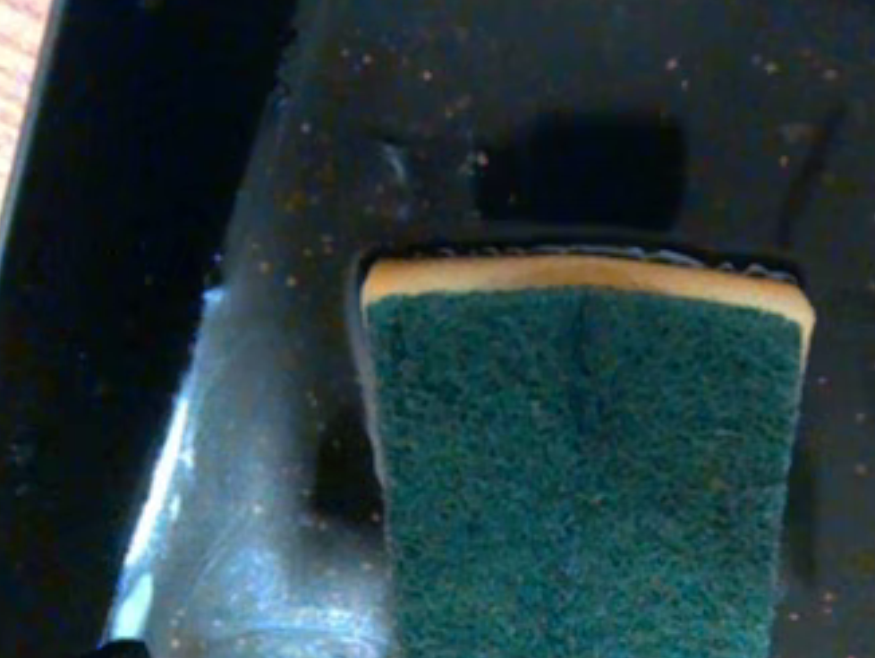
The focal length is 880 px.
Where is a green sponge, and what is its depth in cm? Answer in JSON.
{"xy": [589, 380], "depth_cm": 9.9}
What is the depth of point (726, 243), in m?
0.122
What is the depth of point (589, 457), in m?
0.101
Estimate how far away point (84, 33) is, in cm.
8.2
